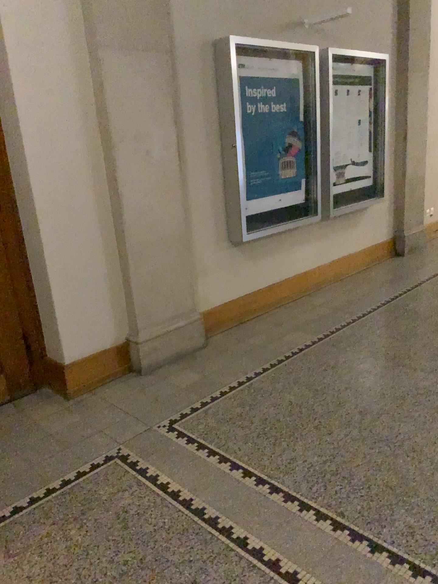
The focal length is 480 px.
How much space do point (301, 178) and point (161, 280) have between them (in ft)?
5.83

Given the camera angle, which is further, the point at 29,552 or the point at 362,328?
the point at 362,328

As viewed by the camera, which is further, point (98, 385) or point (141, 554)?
point (98, 385)

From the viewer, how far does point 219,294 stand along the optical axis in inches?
156

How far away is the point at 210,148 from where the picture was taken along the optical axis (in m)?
3.66

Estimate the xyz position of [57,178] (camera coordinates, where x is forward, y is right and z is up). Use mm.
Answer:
(2842, -947, 633)

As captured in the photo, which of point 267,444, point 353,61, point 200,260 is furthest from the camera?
point 353,61

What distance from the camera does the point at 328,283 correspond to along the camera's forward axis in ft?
16.0

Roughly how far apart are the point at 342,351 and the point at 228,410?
1060 mm

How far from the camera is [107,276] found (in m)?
3.20

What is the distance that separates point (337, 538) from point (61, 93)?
104 inches

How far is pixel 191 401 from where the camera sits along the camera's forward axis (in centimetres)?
294

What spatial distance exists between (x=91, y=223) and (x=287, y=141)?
196 centimetres

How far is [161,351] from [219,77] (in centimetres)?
203

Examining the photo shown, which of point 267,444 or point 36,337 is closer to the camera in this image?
point 267,444

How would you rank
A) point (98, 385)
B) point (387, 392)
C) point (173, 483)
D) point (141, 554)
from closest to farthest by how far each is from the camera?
1. point (141, 554)
2. point (173, 483)
3. point (387, 392)
4. point (98, 385)

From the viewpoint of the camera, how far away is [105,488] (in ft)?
7.29

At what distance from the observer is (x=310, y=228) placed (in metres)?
4.66

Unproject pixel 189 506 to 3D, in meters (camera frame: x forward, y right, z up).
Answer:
(2.06, -0.12, -0.94)

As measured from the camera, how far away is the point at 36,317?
3104 mm

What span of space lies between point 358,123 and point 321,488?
3929 mm

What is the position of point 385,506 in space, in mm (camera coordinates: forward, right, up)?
(1981, 687, -906)

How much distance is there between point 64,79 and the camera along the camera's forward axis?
2.78m
